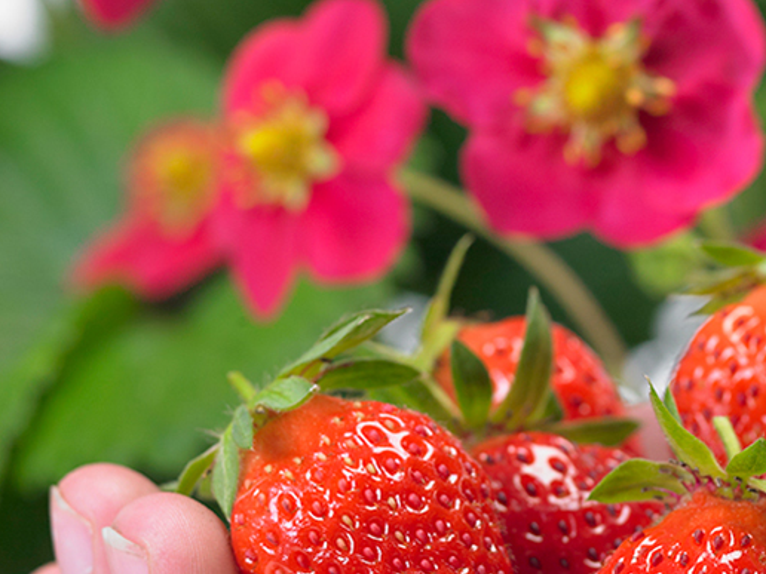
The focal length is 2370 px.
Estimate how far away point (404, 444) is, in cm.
23.1
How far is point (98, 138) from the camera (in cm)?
40.4
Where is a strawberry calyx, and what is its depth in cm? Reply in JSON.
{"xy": [738, 476], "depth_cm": 23.1}
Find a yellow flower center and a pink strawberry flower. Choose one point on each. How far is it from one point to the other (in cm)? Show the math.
Yellow flower center: at (594, 89), depth ≈ 29.4 cm
Pink strawberry flower: at (597, 83), depth ≈ 29.5 cm
Offset across the image ≈ 0.1 cm
Depth offset = 29.5 - 29.4 = 0.1 cm
Straight-line distance = √(offset across the image² + depth offset²) = √(0.1² + 0.1²) = 0.1 cm
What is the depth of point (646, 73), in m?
0.298
